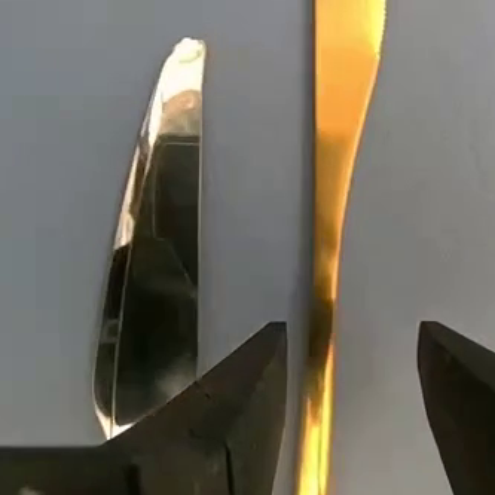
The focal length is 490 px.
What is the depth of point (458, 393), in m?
0.085
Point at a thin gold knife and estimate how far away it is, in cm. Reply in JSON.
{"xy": [333, 180], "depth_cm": 11.2}
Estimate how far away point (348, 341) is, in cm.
12.2
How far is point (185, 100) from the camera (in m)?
0.108
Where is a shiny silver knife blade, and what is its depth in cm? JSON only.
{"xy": [152, 238], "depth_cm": 11.1}
